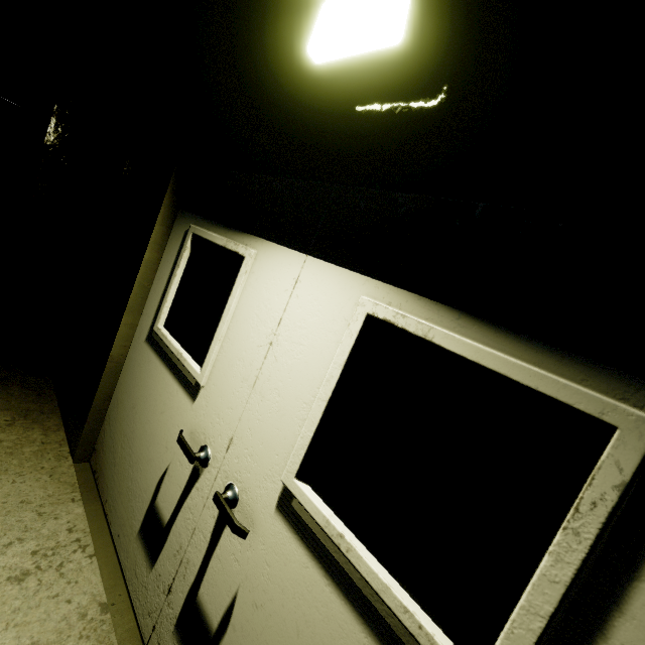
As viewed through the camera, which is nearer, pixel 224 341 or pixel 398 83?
pixel 398 83

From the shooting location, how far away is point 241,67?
6.24ft

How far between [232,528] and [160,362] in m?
1.24

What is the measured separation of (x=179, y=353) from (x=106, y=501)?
1314 millimetres

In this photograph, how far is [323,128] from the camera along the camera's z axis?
52.1 inches

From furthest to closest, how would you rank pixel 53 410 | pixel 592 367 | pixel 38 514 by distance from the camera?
pixel 53 410, pixel 38 514, pixel 592 367

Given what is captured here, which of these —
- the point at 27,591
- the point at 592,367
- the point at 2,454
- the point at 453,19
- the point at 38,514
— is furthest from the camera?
the point at 2,454

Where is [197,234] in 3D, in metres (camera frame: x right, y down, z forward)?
(-0.82, -0.57, 2.10)

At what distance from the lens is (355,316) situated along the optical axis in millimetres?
1171

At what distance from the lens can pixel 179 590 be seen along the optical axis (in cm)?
157

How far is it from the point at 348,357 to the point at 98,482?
245 centimetres

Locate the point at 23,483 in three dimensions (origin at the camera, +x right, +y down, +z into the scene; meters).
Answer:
(-2.06, 1.11, 2.22)

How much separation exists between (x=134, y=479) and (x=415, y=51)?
102 inches

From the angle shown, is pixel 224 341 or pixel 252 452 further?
pixel 224 341

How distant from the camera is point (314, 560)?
1.12 m

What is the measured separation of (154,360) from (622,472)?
2.34 metres

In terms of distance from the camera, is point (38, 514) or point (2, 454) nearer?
point (38, 514)

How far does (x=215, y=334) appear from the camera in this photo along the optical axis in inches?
68.7

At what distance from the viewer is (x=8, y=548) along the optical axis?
71.7 inches

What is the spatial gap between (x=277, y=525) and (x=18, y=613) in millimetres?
1506

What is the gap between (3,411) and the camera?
2748 millimetres

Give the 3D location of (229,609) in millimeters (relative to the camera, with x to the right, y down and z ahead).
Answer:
(-385, 1185, 1333)

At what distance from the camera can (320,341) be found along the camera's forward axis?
128 centimetres
